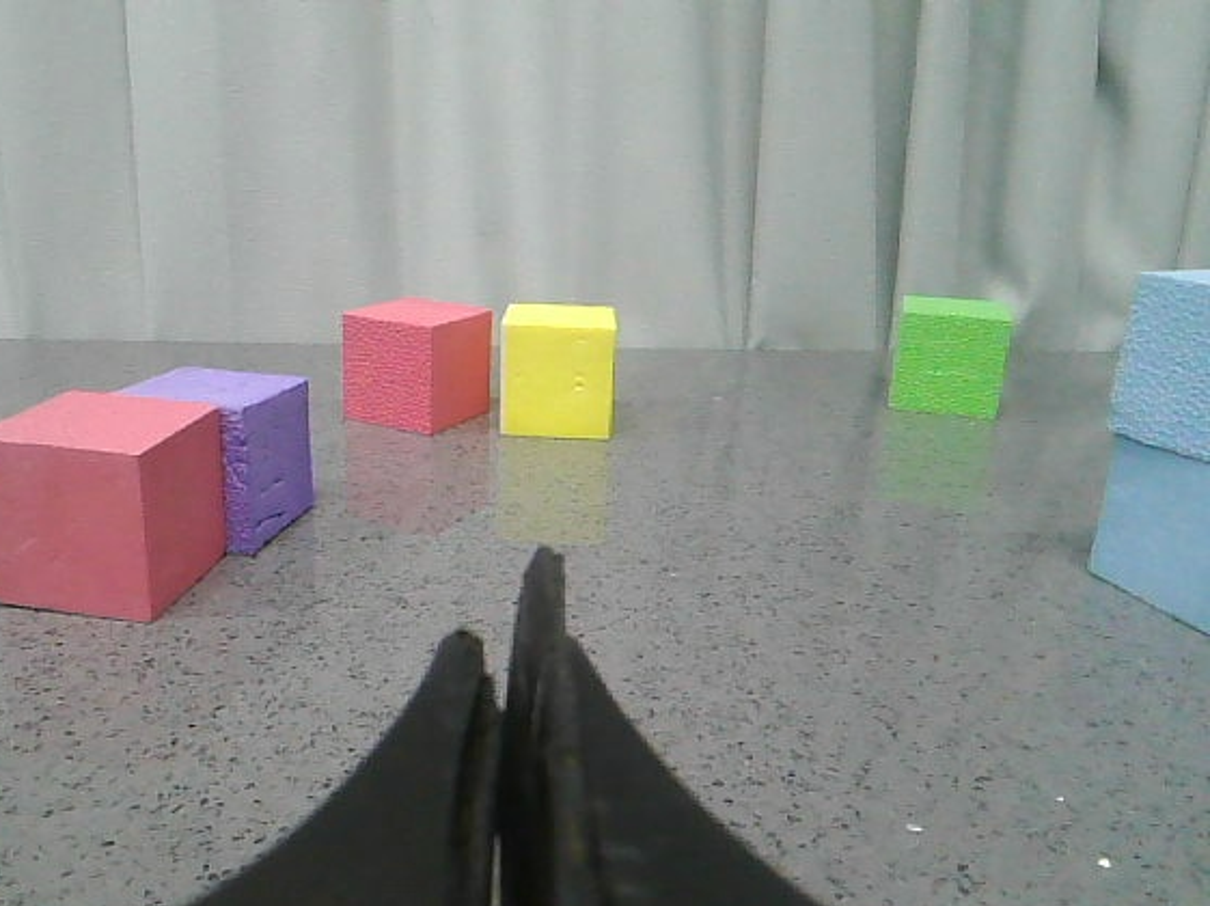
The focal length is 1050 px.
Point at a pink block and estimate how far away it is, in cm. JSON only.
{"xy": [100, 486], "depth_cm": 34.4}
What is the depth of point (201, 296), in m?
0.764
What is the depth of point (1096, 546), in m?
0.415
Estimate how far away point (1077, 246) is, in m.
0.801
